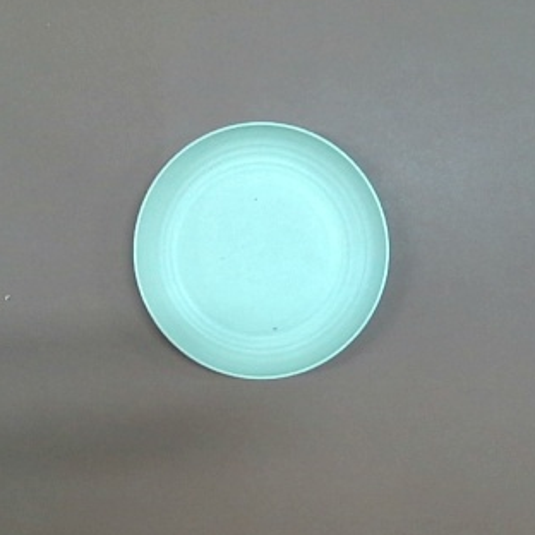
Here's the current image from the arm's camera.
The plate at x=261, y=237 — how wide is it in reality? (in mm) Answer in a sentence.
Edge to edge, the plate at x=261, y=237 spans 224 mm.
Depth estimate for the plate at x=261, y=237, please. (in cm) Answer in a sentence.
In this image, the depth of the plate at x=261, y=237 is roughly 59.9 cm.
